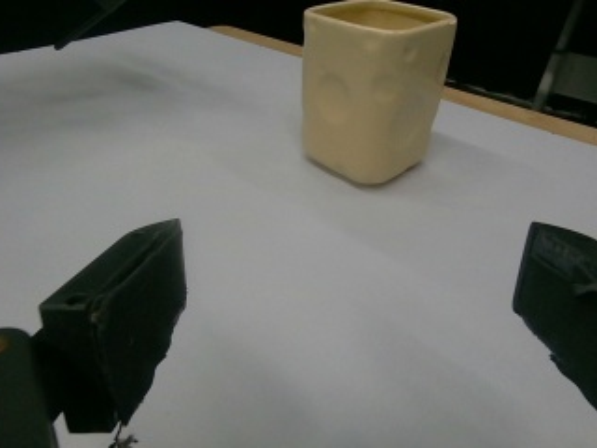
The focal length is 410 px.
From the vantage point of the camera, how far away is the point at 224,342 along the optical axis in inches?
7.74

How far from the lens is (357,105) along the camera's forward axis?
25.8 cm

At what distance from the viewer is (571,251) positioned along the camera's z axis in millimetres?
75

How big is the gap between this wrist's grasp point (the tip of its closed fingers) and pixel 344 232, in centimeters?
15.0

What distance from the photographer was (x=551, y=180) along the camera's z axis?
0.313 meters

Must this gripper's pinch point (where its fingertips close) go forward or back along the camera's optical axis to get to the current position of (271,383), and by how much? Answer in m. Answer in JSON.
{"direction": "forward", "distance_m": 0.068}

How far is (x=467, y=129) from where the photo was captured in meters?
0.381

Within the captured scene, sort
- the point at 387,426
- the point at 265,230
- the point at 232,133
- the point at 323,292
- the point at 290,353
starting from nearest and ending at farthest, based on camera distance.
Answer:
1. the point at 387,426
2. the point at 290,353
3. the point at 323,292
4. the point at 265,230
5. the point at 232,133

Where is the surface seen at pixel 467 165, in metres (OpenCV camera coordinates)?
(0.139, -0.048, 0.330)

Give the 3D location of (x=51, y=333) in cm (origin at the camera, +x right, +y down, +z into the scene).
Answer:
(-3.8, 1.7, 6.3)

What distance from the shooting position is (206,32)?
619 mm

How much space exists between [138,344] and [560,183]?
337 millimetres

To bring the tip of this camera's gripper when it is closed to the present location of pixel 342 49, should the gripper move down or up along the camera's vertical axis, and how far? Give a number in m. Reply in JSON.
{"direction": "up", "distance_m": 0.113}

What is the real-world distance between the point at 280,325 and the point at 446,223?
0.137 meters

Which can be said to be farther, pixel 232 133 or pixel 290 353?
pixel 232 133

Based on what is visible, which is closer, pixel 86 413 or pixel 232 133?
pixel 86 413

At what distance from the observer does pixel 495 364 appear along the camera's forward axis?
187 mm

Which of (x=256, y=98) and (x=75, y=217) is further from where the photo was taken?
(x=256, y=98)

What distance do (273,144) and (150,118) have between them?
12.8 centimetres

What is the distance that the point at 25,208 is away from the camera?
10.90 inches

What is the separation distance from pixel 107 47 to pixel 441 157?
18.64 inches

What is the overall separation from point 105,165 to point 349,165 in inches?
7.51

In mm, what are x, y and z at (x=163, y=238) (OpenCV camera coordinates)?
(-28, 3, 83)

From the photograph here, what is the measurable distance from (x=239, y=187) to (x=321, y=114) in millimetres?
79

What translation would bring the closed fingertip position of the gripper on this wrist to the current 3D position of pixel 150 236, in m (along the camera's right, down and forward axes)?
(-0.042, -0.004, -0.029)

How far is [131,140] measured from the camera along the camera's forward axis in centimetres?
35.2

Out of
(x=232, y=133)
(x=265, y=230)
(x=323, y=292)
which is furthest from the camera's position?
(x=232, y=133)
